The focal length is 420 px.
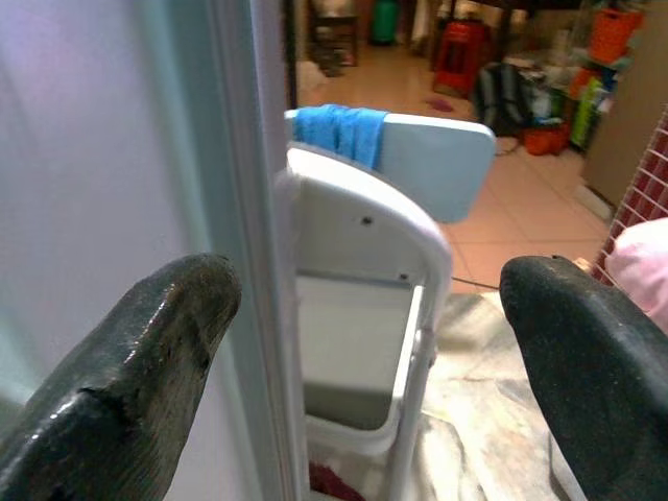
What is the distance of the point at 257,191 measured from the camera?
171 mm

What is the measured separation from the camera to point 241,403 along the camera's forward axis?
0.242 m

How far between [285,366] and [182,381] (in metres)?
0.171

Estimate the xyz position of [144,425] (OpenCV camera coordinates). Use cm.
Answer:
(-2.7, 2.6, 6.0)

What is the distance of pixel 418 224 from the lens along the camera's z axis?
0.974 ft

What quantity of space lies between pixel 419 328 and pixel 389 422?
0.537ft

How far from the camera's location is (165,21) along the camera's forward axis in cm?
13.1

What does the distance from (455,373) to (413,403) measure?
65.8 centimetres

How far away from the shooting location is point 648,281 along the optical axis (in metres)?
0.741

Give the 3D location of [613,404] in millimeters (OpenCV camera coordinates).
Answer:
(43, 24, 63)

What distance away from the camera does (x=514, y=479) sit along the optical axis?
872 mm

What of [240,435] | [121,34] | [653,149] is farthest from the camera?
[653,149]

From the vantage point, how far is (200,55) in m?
0.140

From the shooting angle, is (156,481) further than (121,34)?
No

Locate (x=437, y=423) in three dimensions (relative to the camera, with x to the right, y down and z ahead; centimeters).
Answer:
(25.1, 41.7, 98.0)

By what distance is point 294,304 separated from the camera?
228 mm

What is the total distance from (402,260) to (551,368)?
254 millimetres

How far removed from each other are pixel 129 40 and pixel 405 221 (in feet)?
0.680

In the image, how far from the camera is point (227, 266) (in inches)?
3.81

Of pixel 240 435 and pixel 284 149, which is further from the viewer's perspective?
pixel 240 435

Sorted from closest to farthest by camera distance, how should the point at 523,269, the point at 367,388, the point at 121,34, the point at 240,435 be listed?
the point at 523,269 < the point at 121,34 < the point at 240,435 < the point at 367,388

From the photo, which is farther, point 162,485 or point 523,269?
point 523,269

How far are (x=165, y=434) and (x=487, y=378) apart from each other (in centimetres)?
115.7
